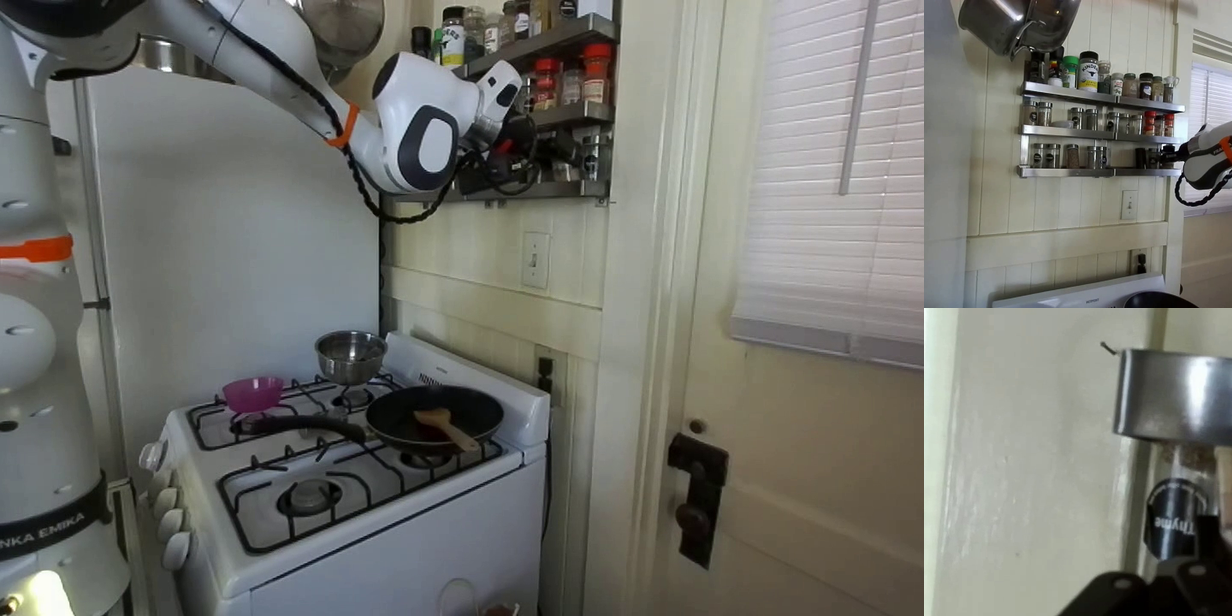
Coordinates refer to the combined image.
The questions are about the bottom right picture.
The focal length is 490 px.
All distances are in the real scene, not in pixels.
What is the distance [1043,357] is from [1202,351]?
0.070m

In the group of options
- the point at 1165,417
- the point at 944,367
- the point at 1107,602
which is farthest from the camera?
the point at 944,367

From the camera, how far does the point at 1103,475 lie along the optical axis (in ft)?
0.703

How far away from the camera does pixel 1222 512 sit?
0.467 ft

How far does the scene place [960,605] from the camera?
23.7 centimetres

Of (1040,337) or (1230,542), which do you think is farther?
(1040,337)

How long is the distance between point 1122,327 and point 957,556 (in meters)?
0.126

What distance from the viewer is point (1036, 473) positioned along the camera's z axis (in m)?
0.224

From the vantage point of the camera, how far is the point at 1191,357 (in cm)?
13.5

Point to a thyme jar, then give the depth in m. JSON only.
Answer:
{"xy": [1171, 521], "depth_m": 0.176}

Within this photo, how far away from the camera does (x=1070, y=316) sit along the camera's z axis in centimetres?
21.9

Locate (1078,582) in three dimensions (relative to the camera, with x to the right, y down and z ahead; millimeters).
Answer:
(0, 53, 219)

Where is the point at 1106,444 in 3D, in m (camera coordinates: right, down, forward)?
(0.012, -0.007, 0.214)

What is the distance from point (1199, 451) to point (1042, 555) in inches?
3.57

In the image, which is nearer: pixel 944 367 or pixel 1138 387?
pixel 1138 387

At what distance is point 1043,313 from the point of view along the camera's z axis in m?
0.223

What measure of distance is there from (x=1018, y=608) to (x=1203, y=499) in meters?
0.106

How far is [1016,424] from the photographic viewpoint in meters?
0.227
